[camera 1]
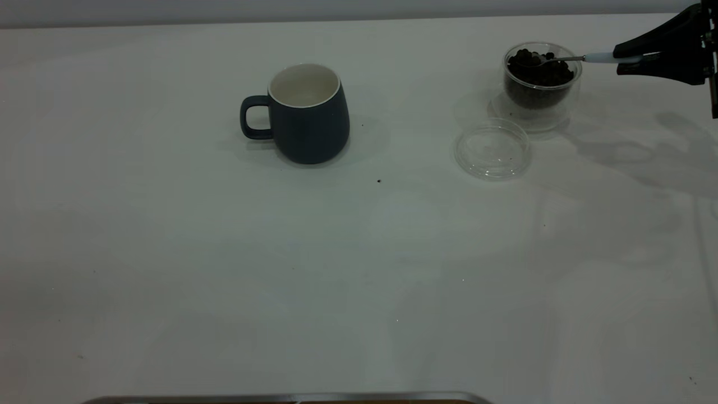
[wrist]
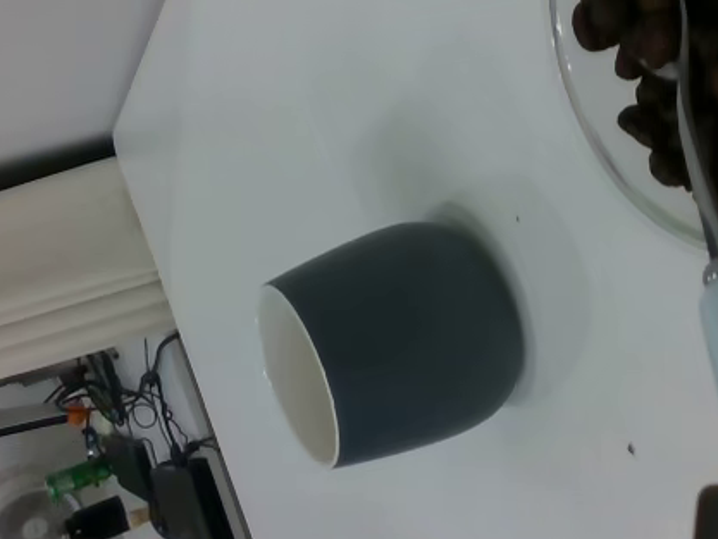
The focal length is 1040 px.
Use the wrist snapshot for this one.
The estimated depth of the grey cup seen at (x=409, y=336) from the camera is 0.408 m.
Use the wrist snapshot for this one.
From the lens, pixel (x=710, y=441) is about 0.346 m away.
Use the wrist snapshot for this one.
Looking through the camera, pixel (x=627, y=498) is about 0.403 m away.
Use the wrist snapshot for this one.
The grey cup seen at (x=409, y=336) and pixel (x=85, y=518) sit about 2.537 m from each other.
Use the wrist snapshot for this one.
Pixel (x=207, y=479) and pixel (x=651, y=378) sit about 1.281 m from each other.
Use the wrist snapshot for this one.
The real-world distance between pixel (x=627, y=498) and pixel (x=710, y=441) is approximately 0.066 m.
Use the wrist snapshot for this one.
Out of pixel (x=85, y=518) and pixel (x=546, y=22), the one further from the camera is pixel (x=85, y=518).
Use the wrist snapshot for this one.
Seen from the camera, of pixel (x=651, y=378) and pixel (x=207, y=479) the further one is pixel (x=207, y=479).
